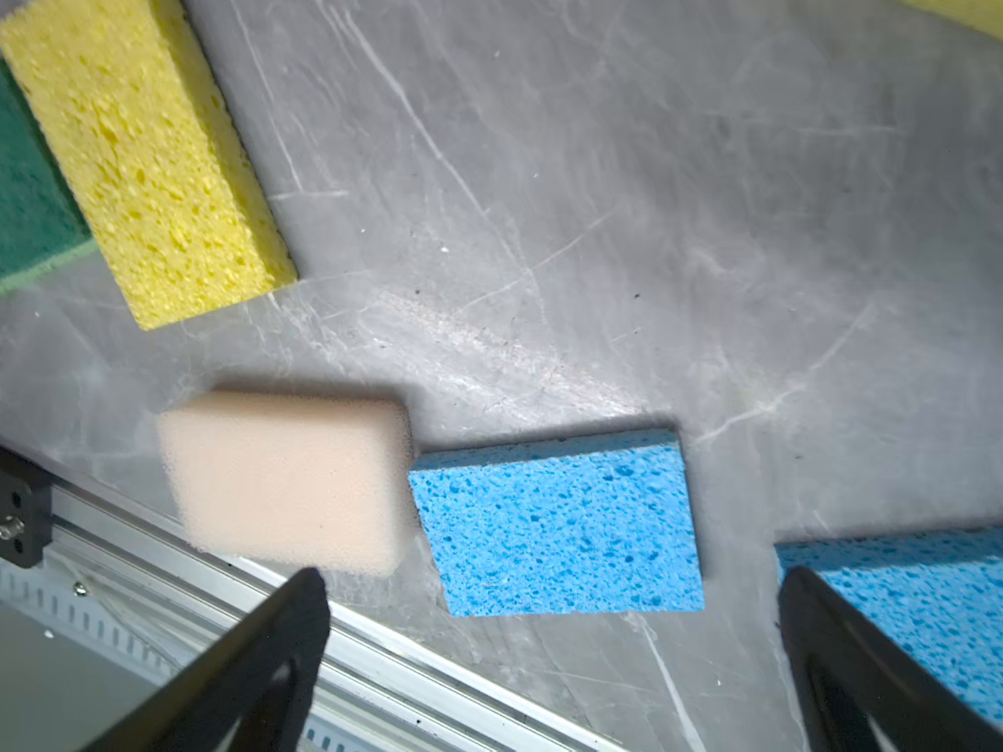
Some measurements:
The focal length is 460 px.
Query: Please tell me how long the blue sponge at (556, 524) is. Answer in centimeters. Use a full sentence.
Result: The length of the blue sponge at (556, 524) is about 12.0 cm.
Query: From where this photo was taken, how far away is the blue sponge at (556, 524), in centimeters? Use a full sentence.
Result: The distance from the camera to the blue sponge at (556, 524) comes out to 20.3 cm.
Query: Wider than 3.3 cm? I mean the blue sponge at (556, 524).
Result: yes
